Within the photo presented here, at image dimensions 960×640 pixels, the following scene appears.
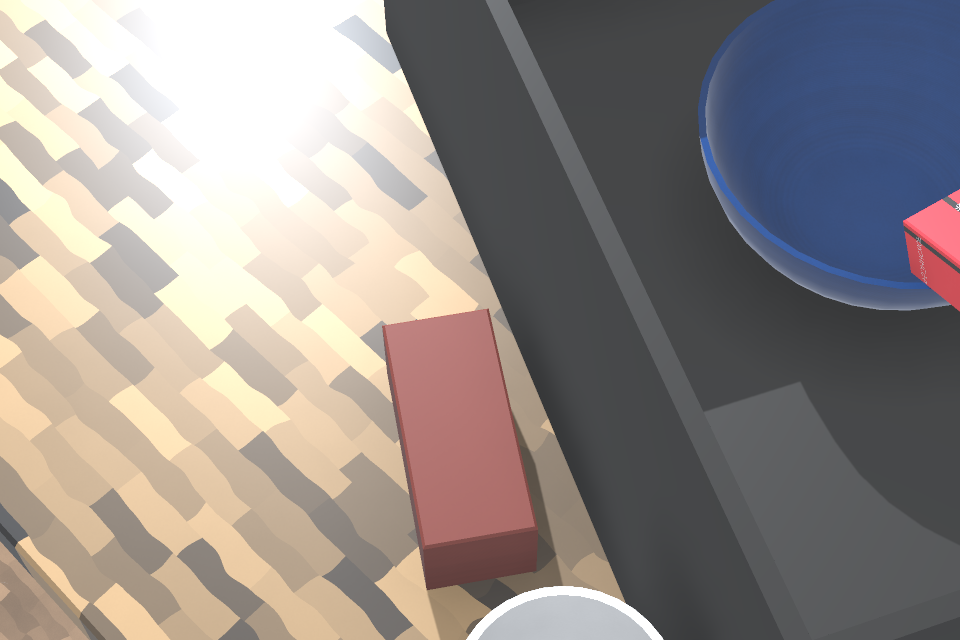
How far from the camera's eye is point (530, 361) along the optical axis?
0.695 meters

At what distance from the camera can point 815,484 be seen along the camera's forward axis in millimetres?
674

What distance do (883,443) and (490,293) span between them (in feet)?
0.569

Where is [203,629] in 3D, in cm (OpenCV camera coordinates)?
(-10.5, 11.7, 64.7)

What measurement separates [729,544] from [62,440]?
0.314 meters

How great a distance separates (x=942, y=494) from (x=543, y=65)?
10.52 inches

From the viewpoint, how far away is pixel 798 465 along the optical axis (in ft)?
2.225

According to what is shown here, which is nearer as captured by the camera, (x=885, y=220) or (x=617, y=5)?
(x=885, y=220)

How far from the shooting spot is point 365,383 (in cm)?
70.4

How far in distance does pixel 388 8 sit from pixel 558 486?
0.796 feet

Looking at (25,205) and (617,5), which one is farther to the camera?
(617,5)

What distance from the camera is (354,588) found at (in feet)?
2.151

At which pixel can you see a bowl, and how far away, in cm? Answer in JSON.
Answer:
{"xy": [836, 139], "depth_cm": 75.7}

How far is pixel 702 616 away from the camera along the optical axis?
0.543 meters

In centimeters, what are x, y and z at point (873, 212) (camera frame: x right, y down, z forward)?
(17.0, -4.6, 73.8)

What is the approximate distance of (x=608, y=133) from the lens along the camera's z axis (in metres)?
0.767

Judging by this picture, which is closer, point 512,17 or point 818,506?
point 512,17

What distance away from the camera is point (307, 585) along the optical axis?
656mm
